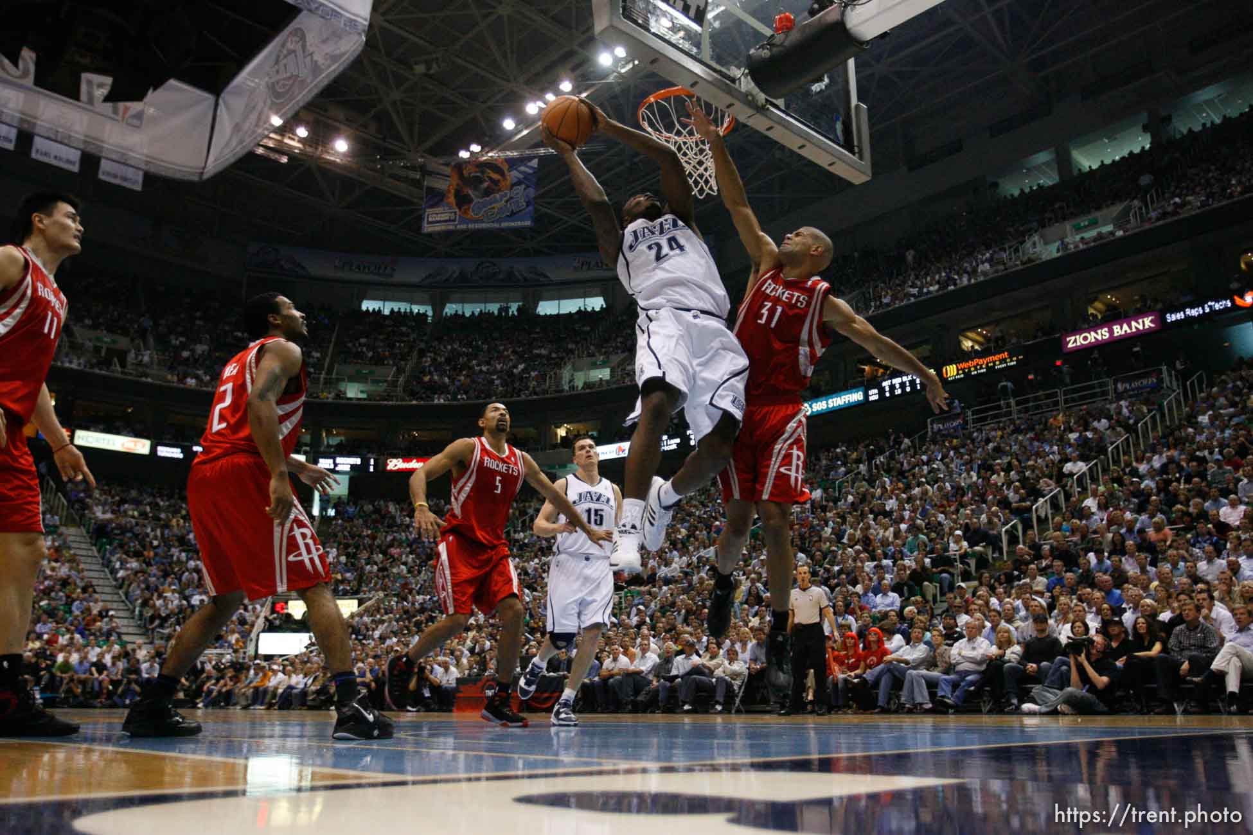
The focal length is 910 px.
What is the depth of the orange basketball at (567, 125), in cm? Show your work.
Edges: (547, 103), (591, 135)
Actual size ≈ 25.2 cm
Size in the image = sqrt((591 - 547)^2 + (135 - 103)^2) = 54 px
Depth = focal length * actual size / size in the image = 910 * 25.2 / 54 = 424.7 cm
